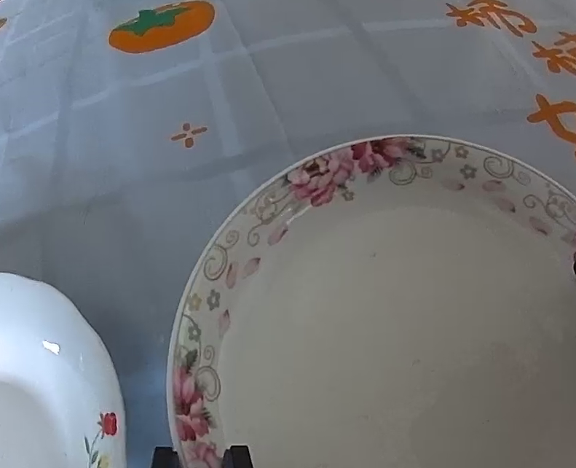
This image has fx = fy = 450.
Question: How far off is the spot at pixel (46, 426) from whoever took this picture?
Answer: 15.5 cm

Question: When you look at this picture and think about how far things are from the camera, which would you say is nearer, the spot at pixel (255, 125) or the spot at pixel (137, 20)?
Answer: the spot at pixel (255, 125)

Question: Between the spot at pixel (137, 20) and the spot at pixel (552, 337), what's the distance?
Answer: 38.2 cm

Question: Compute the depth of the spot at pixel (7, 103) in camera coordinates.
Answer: 31.8 cm

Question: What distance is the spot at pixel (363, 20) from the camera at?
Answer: 30.3 cm

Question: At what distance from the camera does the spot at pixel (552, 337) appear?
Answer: 14.9 cm

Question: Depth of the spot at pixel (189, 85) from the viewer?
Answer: 27.7 cm

